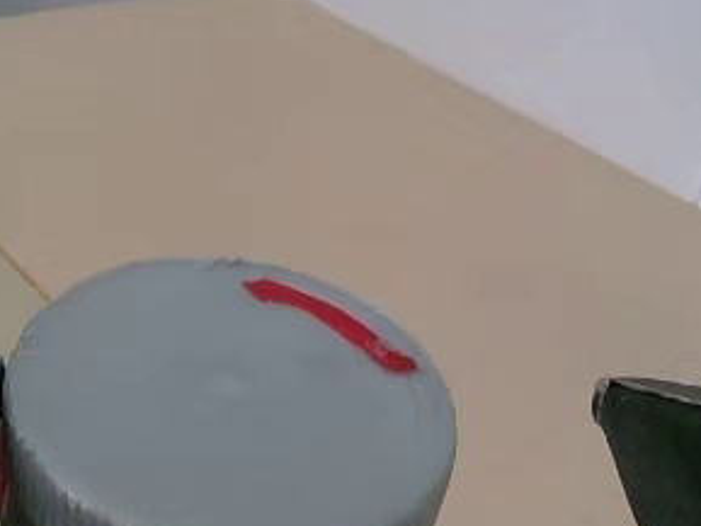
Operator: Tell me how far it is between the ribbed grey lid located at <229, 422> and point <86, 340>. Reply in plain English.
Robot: Close to 0.019 m.
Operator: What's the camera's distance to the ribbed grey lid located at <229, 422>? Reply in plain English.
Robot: Roughly 0.089 m from the viewpoint.
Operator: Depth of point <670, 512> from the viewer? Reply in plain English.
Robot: 0.091 m from the camera.
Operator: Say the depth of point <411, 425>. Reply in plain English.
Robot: It's 0.094 m away.
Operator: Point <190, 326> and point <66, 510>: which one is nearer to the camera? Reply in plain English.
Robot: Point <66, 510>.
